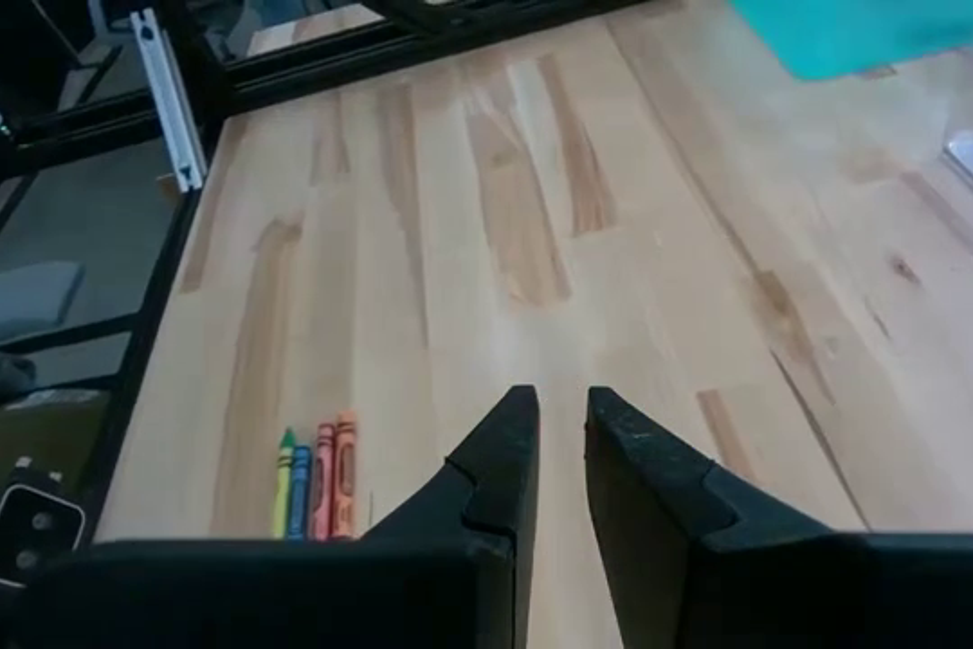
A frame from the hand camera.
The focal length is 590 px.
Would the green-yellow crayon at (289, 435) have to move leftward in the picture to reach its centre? No
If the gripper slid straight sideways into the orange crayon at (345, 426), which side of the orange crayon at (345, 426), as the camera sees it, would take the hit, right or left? Right
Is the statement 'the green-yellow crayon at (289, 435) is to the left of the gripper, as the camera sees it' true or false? True
